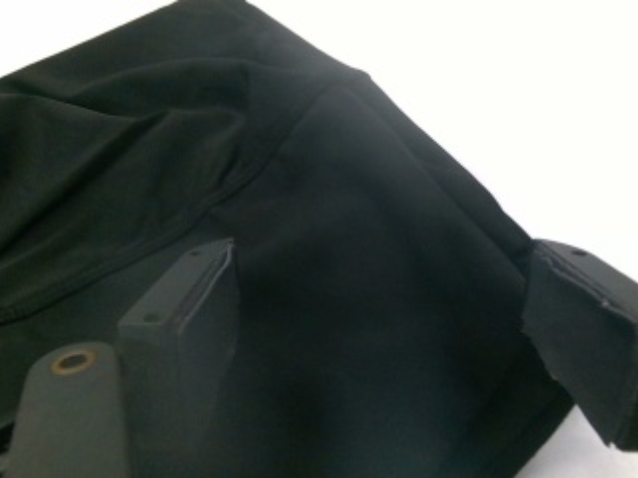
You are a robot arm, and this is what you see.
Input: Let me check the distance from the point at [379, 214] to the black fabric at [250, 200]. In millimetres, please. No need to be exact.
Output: 49 millimeters.
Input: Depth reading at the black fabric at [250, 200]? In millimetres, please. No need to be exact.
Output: 162 millimeters.
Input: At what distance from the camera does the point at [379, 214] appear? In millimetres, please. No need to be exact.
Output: 145 millimeters.
